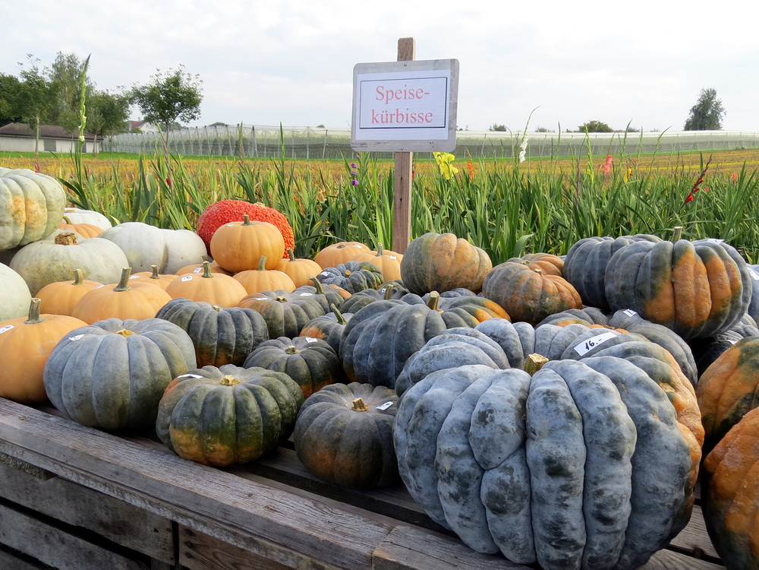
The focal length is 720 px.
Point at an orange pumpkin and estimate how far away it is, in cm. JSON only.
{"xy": [121, 301], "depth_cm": 150.1}
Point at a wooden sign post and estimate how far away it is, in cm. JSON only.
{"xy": [403, 174], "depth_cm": 212.0}
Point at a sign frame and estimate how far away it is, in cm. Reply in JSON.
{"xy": [407, 131], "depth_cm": 205.2}
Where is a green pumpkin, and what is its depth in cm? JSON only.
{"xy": [117, 372], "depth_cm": 119.9}
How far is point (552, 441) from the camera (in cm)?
88.7
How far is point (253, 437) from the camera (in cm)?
113.3
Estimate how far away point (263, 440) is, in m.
1.148
